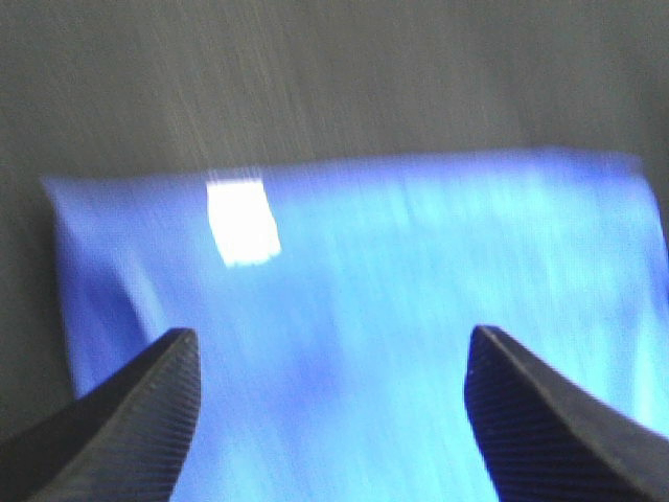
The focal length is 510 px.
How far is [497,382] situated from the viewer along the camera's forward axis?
0.10m

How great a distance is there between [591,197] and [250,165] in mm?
177

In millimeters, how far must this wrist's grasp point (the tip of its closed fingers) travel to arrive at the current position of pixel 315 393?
75

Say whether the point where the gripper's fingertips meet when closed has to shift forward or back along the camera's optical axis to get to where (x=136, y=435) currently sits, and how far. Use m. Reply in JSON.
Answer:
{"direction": "back", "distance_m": 0.036}

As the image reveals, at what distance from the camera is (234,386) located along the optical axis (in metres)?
0.18

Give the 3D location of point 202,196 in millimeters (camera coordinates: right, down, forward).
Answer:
(-44, -11, 176)

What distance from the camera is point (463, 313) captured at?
0.22 m

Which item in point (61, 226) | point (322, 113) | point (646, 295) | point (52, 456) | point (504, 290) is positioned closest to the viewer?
point (52, 456)

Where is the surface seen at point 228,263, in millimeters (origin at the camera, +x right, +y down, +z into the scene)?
(-36, 12, 178)

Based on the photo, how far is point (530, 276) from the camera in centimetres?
24.0

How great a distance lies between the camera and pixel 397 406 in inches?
8.07

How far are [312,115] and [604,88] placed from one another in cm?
17.0

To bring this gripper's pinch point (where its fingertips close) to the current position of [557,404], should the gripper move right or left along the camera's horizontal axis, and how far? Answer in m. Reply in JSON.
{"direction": "right", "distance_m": 0.036}

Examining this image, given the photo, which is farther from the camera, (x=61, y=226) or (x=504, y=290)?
(x=504, y=290)

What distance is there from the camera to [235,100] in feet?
0.60

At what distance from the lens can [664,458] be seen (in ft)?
0.23

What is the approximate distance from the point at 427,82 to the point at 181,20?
0.334 feet

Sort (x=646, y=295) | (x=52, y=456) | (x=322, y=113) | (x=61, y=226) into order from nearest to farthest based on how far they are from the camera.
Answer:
(x=52, y=456) → (x=61, y=226) → (x=322, y=113) → (x=646, y=295)

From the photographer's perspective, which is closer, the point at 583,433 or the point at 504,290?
the point at 583,433

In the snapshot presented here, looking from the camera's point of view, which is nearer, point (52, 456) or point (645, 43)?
point (52, 456)

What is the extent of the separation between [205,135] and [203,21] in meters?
0.04

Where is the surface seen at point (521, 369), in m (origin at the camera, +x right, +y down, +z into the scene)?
(0.034, 0.026, 0.095)

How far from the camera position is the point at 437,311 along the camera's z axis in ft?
0.71

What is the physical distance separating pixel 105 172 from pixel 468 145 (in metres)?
0.15

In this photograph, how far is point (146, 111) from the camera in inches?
6.68

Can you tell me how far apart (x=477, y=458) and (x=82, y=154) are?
19.4 cm

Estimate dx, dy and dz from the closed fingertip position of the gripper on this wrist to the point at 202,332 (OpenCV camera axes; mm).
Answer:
(-44, 3, 53)
